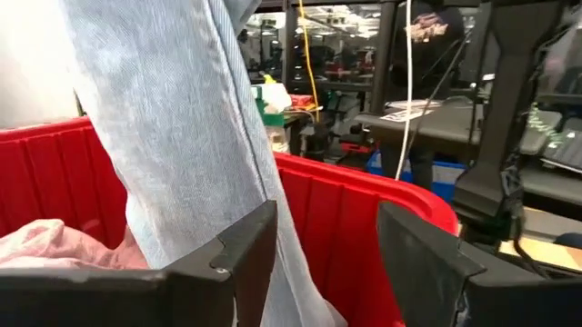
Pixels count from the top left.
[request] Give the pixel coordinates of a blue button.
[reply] no blue button visible
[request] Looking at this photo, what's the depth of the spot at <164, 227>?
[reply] about 162mm
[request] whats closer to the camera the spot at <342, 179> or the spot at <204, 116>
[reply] the spot at <204, 116>
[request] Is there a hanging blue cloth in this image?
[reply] yep
